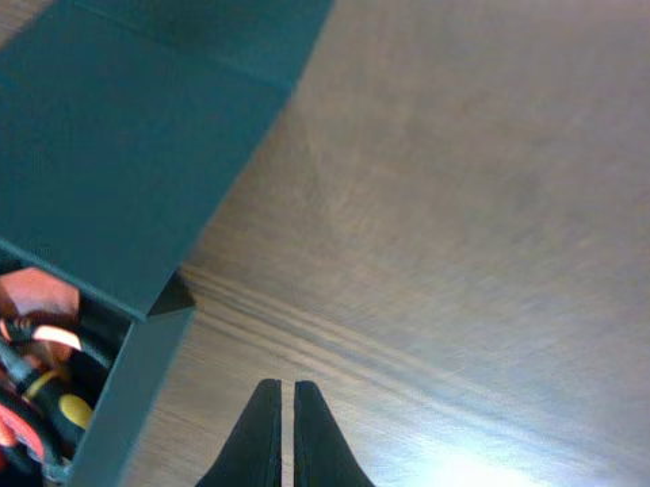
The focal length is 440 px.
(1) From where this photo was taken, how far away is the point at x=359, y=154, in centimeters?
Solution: About 30.4 cm
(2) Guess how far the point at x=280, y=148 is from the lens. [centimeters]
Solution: About 30.8 cm
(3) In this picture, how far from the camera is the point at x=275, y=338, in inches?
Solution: About 12.0 in
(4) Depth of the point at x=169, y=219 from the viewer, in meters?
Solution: About 0.249 m
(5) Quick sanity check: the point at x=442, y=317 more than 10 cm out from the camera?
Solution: Yes
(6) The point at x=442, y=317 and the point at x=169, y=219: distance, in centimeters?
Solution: About 18.5 cm
